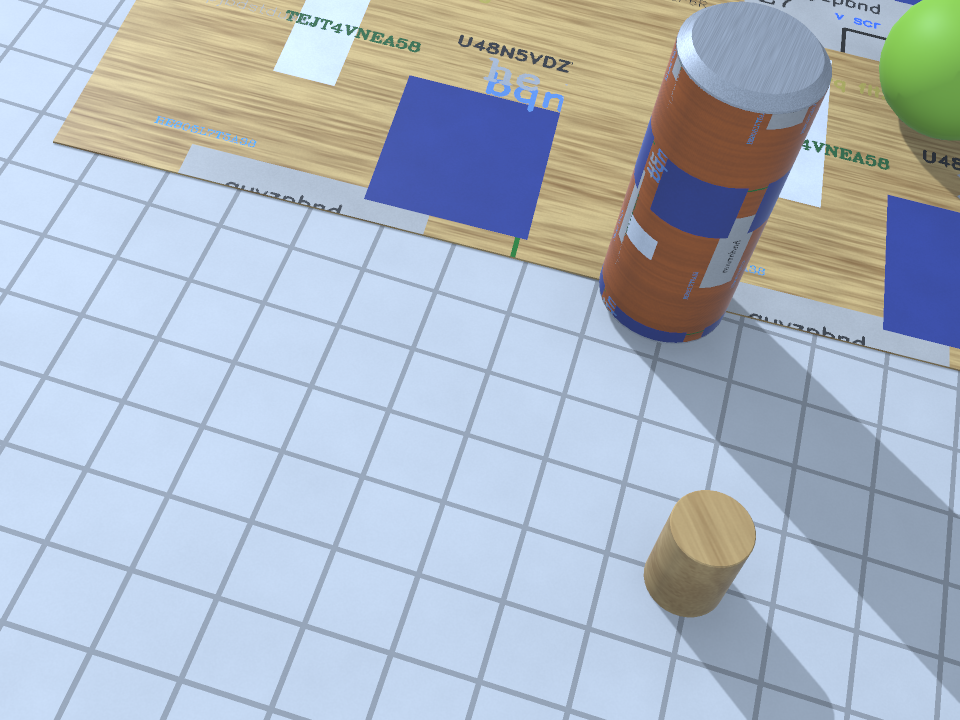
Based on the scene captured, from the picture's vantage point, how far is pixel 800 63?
1.435 feet

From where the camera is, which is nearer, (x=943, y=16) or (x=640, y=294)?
(x=640, y=294)

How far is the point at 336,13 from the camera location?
62.3 cm

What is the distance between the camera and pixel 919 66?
1.930ft

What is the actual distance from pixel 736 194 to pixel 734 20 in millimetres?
58

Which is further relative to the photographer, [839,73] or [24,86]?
[839,73]

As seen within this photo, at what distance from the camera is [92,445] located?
1.550 ft

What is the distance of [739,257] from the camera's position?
19.39 inches

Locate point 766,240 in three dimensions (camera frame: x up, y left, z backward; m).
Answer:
(0.052, -0.124, -0.574)

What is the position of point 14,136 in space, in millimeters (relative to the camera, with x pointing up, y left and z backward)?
(93, 193, -553)

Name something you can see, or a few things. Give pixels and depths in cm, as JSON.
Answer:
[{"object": "cylinder", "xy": [699, 553], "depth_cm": 43.5}]

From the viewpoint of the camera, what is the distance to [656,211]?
479 mm

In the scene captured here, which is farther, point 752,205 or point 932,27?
point 932,27

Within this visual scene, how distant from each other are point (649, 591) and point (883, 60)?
0.951ft

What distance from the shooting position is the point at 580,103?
0.61 meters

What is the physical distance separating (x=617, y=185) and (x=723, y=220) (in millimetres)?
118

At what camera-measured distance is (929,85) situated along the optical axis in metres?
0.59

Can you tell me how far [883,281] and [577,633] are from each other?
220 mm
